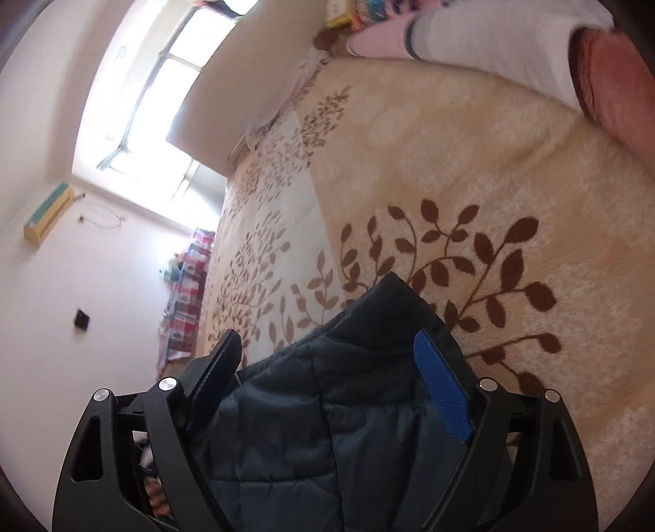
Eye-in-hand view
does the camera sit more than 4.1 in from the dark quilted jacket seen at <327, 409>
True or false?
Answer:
true
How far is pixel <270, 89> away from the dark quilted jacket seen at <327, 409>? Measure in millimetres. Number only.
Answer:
1607
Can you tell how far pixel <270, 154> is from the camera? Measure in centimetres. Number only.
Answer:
85.3
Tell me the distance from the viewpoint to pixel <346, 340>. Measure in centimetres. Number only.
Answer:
20.4
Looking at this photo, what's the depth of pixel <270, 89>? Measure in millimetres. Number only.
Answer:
1209
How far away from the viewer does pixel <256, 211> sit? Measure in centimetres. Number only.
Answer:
69.0
